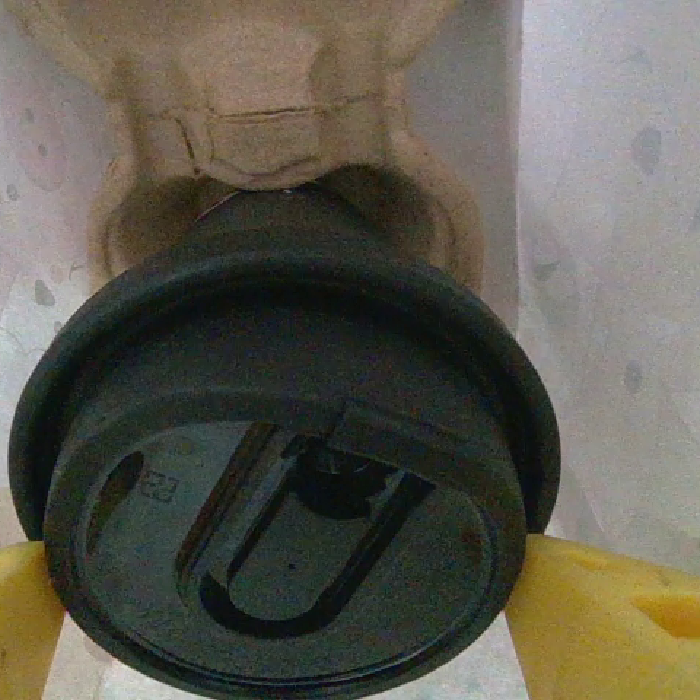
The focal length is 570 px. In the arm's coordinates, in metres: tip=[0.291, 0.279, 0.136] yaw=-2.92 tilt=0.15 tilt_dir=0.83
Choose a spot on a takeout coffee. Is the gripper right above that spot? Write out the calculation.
Takeout coffee: pixel (283, 481)
Going straight down, the gripper lands at: (284, 566)
Offset right in the picture ~ 0.002 m
Offset up in the picture ~ 0.025 m
Picture right, in the arm's axes = (cos(yaw), sin(yaw)) = (cos(-2.92), sin(-2.92)) = (-0.976, -0.220)
Picture up, in the arm's axes = (-sin(yaw), cos(yaw)) = (0.220, -0.976)
Move = offset right * picture right + offset up * picture up = 0.002 * (-0.976, -0.220) + 0.025 * (0.220, -0.976) = (0.004, -0.025) m
Target = tip + move = (0.291, 0.279) + (0.004, -0.025) = (0.295, 0.254) m
Length of the move = sqrt(0.004**2 + (-0.025)**2) = 0.025 m
Lined up (within 0.02 m)? 0.025 >= 0.02, so no
